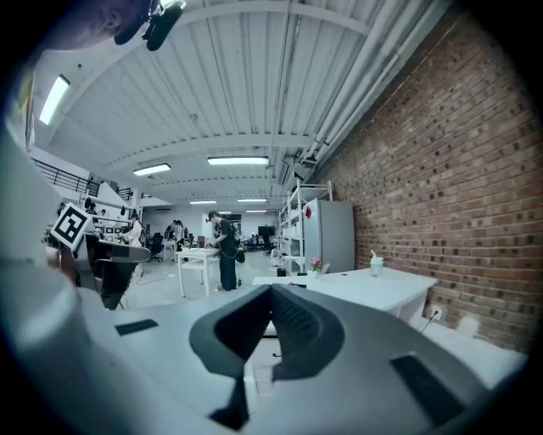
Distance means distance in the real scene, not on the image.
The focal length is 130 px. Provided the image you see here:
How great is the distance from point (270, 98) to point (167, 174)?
3.648 metres

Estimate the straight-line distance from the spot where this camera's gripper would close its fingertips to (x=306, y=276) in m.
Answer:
1.008

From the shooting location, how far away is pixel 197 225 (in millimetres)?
4382

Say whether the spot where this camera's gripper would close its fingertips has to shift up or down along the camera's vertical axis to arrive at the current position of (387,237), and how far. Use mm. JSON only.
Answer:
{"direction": "down", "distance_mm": 152}

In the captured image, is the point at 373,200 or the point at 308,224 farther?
the point at 308,224

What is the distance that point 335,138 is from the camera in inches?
65.58

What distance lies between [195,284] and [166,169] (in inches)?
104.25

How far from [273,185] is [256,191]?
688 millimetres

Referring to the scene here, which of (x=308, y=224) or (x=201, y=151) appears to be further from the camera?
(x=201, y=151)

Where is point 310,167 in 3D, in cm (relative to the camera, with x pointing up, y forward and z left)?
(115.8, 277.6, -89.7)

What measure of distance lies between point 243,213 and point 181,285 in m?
3.397

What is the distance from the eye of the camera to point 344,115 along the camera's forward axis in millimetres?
1269

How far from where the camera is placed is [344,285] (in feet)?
2.434

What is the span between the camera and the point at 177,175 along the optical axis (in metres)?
3.354

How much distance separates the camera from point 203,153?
2545 mm

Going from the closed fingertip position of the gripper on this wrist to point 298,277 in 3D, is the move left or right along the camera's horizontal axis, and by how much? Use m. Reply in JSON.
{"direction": "right", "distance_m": 0.217}

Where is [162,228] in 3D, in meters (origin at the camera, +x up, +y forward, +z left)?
(-0.443, 4.210, 4.405)

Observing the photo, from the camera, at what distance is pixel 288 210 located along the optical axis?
9.921 feet

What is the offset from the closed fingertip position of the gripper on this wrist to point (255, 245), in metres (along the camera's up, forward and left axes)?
(-1.002, 4.613, 0.607)

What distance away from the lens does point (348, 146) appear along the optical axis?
5.489 feet

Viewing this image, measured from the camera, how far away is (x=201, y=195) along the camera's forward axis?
450.8 centimetres

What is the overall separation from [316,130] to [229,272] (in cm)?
310.6

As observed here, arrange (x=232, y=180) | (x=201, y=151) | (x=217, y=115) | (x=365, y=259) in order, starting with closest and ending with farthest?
(x=365, y=259)
(x=217, y=115)
(x=201, y=151)
(x=232, y=180)

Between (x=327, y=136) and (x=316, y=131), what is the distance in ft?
1.373

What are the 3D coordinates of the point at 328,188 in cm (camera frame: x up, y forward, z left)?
(54.1, 218.4, -103.1)

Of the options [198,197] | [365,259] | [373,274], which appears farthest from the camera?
[198,197]

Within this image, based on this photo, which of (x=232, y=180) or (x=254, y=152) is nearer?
(x=254, y=152)
